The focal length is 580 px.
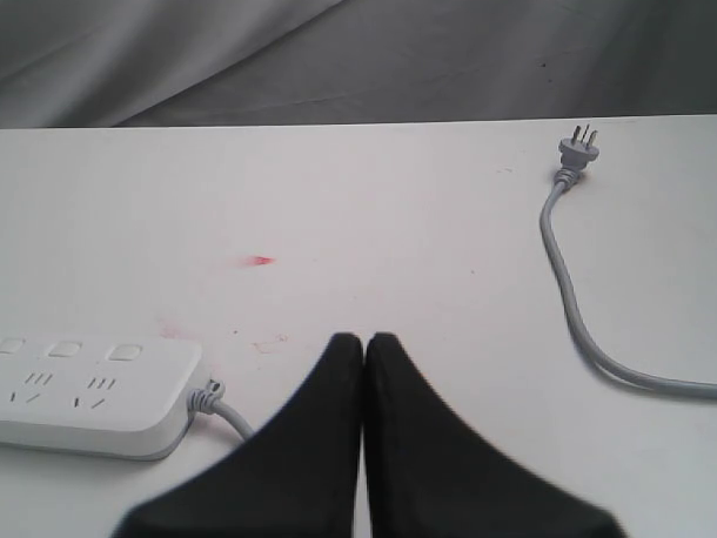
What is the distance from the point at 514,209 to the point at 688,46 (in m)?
0.843

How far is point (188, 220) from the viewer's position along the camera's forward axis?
21.29 inches

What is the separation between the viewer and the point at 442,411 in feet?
0.284

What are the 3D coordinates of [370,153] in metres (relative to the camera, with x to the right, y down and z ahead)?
(0.013, -0.125, 0.618)

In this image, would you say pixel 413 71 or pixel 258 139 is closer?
pixel 258 139

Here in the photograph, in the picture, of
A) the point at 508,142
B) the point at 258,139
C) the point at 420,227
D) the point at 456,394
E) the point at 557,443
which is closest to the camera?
the point at 557,443

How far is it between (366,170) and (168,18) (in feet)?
2.704

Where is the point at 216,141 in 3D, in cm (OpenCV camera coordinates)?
(-17.0, -15.3, 69.0)

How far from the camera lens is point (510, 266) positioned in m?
0.434

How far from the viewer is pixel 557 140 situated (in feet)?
1.956

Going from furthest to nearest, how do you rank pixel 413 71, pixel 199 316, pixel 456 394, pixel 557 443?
1. pixel 413 71
2. pixel 199 316
3. pixel 456 394
4. pixel 557 443

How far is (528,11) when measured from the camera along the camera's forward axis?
1092mm

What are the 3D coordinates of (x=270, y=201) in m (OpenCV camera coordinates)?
(-0.084, -0.065, 0.554)

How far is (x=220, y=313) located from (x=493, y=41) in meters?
0.935

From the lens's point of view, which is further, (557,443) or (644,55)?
(644,55)

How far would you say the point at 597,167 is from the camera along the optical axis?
1.780 feet

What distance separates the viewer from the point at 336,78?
121.8 cm

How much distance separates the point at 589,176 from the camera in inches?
20.86

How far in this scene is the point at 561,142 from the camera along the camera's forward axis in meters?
0.519

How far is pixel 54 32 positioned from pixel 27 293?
100.4cm

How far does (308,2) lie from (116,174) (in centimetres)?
66.4

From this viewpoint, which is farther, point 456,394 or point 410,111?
point 410,111

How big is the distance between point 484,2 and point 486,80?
5.95 inches
